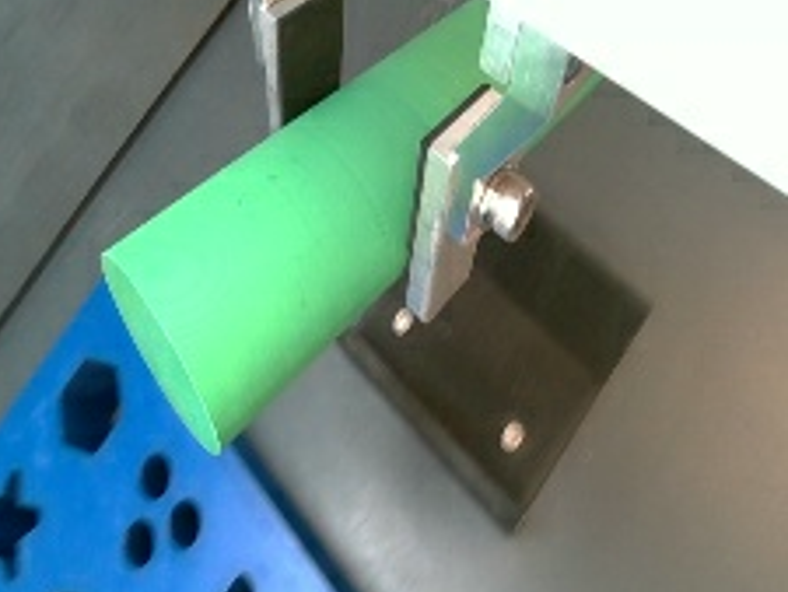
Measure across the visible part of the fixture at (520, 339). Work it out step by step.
True size: about 10.8 cm
Edge pixels: (425, 435), (596, 264)
Size in the image = sqrt((596 - 425)^2 + (435 - 264)^2) = 242 px
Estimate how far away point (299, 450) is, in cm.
32.3
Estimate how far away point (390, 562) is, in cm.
29.6
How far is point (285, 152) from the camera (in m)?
0.131
